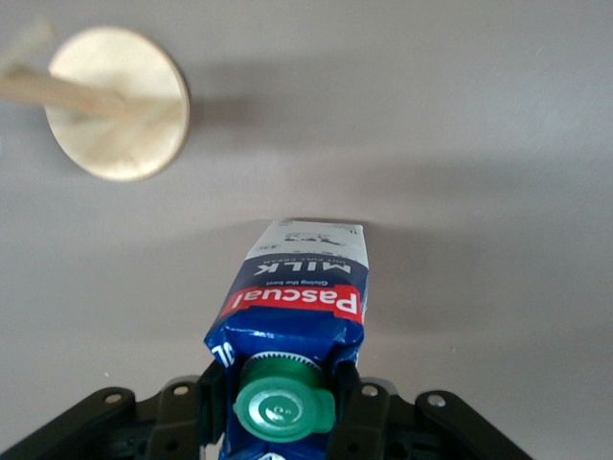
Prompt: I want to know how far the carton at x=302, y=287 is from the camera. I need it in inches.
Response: 6.1 inches

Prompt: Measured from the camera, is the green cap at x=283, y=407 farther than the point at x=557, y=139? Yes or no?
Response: no

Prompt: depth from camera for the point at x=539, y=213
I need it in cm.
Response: 32.9 centimeters

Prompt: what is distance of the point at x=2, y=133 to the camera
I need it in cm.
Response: 33.8 centimeters

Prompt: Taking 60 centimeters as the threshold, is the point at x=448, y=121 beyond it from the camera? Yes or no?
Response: no

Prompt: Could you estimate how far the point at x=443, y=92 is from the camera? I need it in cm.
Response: 31.3 centimeters

